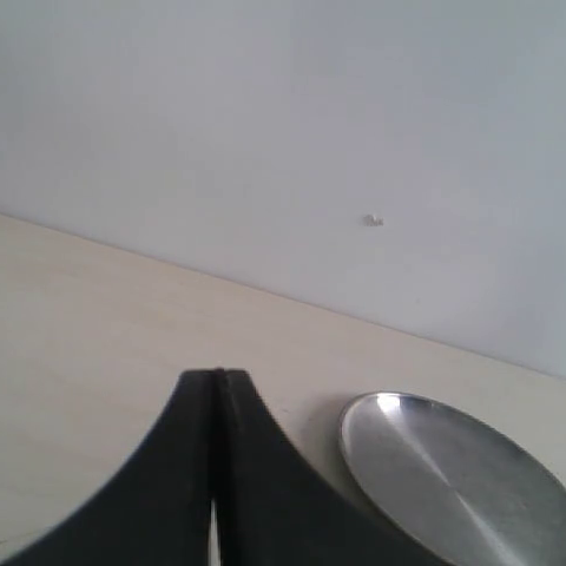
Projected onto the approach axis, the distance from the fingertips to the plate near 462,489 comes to 0.27 meters.
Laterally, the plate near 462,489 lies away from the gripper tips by 0.20 meters right.
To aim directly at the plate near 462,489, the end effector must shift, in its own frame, down.
